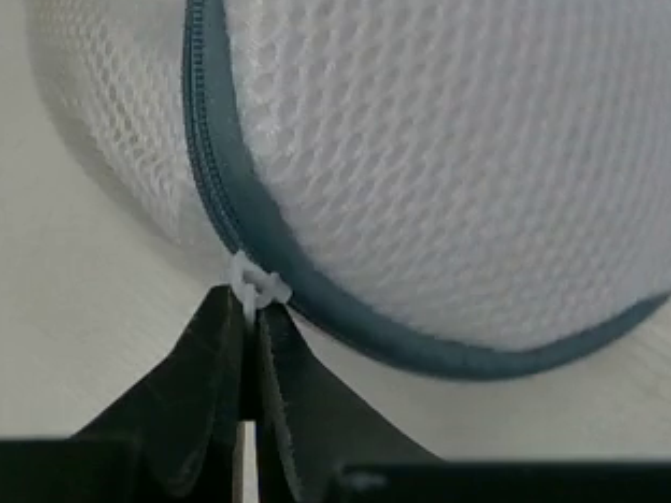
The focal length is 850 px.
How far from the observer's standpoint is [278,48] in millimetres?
126

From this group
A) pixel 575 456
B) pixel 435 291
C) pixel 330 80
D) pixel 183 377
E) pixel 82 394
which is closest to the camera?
pixel 183 377

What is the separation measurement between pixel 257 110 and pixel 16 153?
0.23 metres

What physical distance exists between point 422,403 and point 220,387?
18.5cm

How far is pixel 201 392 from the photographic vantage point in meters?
0.10

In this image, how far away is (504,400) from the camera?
271 millimetres

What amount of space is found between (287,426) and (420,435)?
0.635ft

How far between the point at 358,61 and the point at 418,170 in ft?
0.07

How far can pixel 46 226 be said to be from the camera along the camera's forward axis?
0.32 m

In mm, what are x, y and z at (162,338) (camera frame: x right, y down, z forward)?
(-62, 31, 302)

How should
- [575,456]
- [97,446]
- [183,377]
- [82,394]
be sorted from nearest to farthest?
[97,446] < [183,377] < [575,456] < [82,394]

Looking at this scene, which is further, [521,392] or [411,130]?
[521,392]

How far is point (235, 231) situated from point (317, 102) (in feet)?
0.08

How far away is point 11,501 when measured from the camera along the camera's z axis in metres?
0.03

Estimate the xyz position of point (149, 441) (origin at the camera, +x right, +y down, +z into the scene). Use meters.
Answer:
(-0.018, 0.018, 0.083)

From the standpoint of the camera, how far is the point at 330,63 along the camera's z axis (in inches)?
5.08

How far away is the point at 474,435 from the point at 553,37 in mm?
157

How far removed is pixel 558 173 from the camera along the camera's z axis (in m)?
0.15

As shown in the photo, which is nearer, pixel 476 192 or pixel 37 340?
pixel 476 192

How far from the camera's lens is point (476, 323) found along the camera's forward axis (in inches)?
6.30

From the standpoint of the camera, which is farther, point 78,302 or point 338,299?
point 78,302

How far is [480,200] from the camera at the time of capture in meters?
0.15

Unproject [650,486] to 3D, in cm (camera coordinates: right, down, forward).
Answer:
(1.2, 0.9, 3.6)
